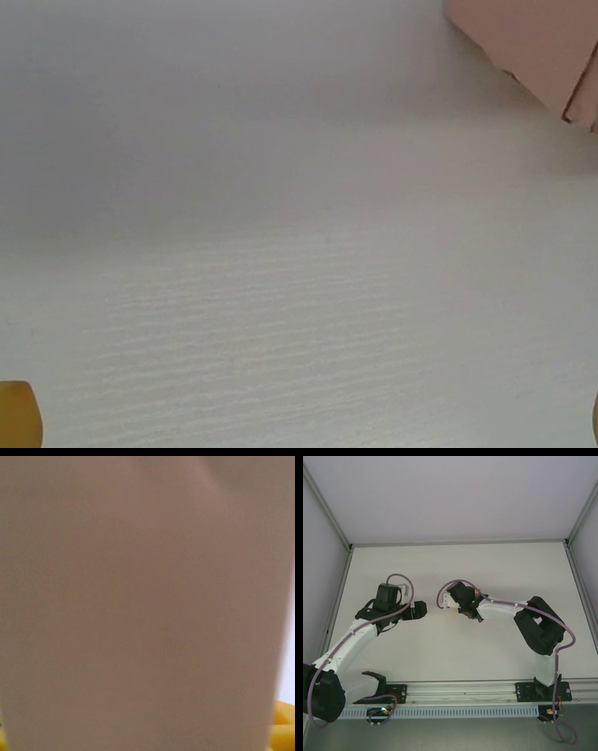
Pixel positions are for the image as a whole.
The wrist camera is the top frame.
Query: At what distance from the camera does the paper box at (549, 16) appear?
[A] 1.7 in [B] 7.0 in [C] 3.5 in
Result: [B]
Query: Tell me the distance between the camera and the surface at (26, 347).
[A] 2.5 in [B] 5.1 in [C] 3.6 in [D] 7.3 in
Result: [D]
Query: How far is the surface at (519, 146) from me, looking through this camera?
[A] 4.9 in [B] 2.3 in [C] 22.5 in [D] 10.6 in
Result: [D]
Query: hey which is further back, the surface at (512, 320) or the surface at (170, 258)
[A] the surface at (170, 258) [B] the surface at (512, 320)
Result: [B]
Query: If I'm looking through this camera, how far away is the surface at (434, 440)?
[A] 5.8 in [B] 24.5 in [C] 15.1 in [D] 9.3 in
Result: [D]
